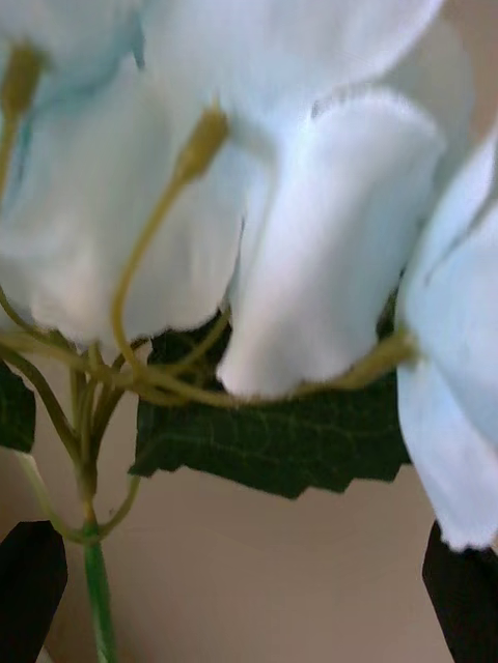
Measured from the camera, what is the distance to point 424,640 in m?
0.12

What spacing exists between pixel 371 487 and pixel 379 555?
2.2cm

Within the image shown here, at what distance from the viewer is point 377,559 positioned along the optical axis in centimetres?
12.4

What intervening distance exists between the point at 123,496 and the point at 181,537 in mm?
23

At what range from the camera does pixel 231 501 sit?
0.13 metres

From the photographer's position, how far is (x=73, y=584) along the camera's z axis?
134 millimetres

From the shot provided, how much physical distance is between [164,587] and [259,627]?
0.03m

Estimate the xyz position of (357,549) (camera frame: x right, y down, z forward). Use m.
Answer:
(0.034, 0.067, 0.124)

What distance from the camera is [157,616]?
0.13m

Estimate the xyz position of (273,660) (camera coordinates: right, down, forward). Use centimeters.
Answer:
(0.9, 10.6, 13.0)

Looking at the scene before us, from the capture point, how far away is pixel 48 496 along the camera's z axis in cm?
13.3

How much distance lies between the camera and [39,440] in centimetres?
13.3

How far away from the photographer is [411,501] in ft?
0.40

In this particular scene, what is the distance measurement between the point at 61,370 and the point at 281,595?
100mm
